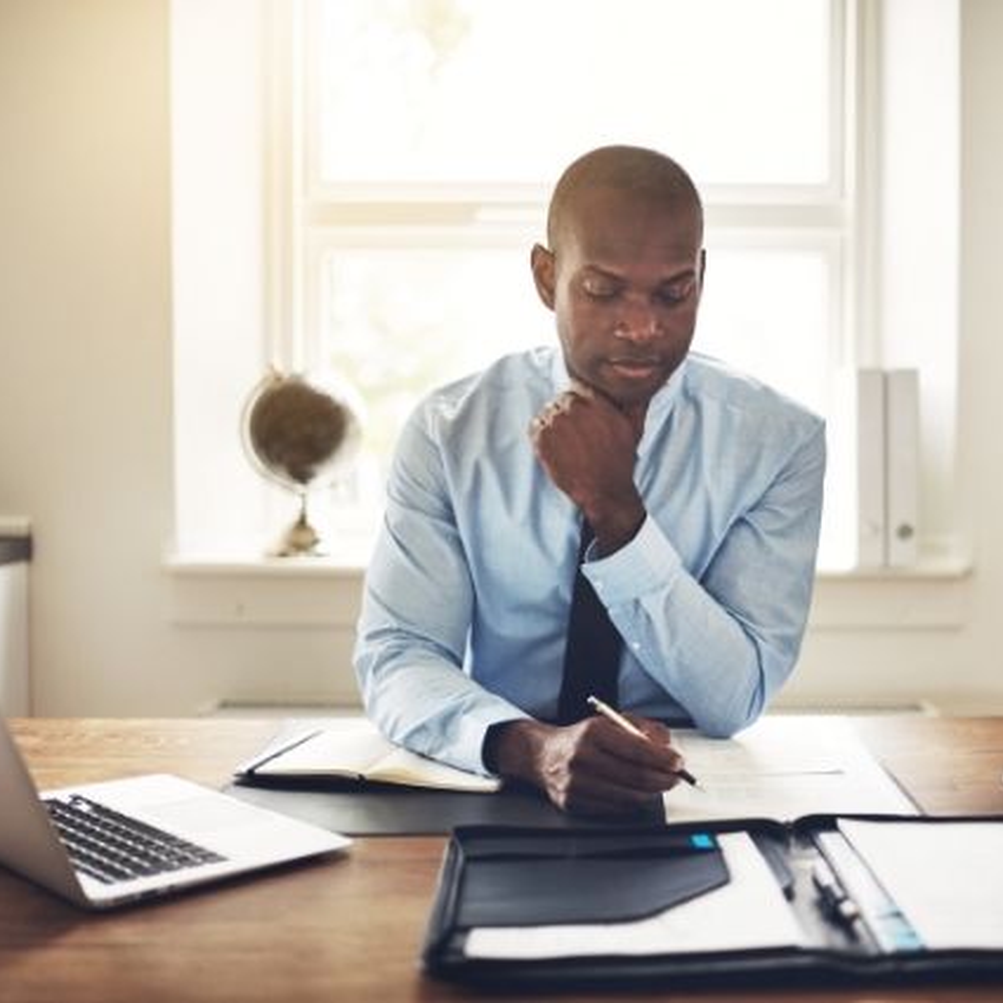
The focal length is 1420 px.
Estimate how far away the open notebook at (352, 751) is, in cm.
129.7
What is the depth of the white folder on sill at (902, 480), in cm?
252.1
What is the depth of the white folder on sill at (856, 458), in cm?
253.7
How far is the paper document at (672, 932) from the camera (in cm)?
85.9
